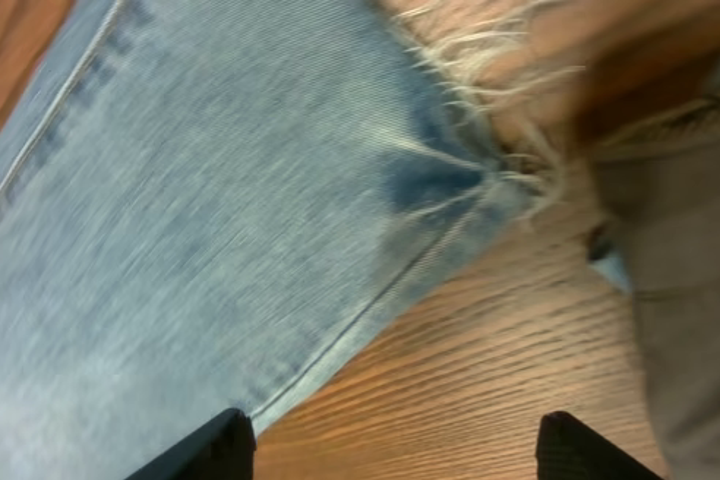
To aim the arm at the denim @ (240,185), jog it 0.052 m left and 0.028 m up.
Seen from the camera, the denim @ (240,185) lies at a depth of 0.159 m.
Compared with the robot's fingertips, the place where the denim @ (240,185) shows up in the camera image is higher.
